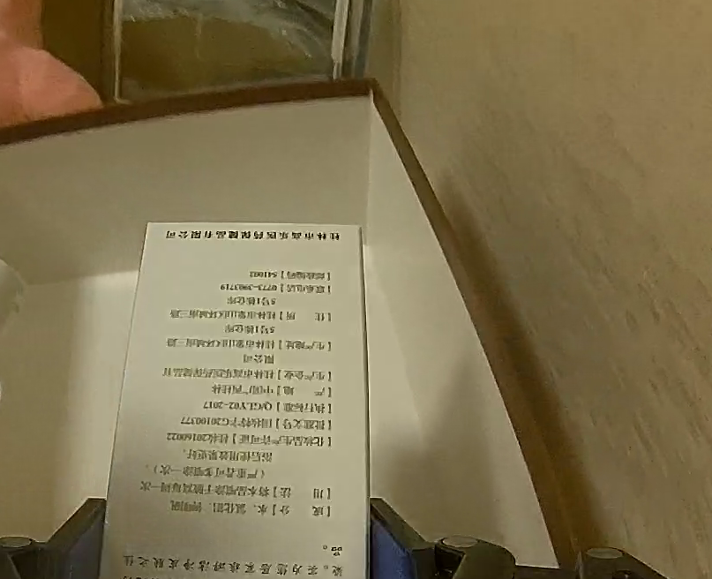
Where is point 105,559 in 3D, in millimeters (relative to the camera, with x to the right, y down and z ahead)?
(-47, 52, 114)

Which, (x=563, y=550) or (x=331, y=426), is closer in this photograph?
(x=331, y=426)

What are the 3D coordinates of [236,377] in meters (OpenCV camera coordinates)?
(-0.025, 0.019, 0.137)

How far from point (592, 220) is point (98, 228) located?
27.1 centimetres

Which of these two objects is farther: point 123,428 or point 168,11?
point 168,11

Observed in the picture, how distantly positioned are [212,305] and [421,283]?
17.2cm

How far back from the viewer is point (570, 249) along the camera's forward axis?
27.5cm

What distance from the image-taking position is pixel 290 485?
0.414 ft

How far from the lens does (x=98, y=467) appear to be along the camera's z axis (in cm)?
30.0

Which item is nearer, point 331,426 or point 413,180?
point 331,426

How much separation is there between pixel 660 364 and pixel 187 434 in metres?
0.169

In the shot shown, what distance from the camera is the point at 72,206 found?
1.159ft

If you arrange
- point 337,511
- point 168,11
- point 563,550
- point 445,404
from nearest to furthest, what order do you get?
point 337,511
point 563,550
point 445,404
point 168,11

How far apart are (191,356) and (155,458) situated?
24mm

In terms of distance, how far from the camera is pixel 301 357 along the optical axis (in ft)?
0.463

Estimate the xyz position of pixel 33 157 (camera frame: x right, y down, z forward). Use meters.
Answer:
(-0.171, -0.075, 0.324)

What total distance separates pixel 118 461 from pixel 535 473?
124mm

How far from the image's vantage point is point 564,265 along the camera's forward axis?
283 millimetres

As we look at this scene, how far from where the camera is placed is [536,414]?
1.045 feet

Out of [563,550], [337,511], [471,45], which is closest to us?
[337,511]

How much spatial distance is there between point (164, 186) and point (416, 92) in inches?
7.41

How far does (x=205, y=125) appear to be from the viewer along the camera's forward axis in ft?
1.113

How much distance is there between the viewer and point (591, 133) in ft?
0.807
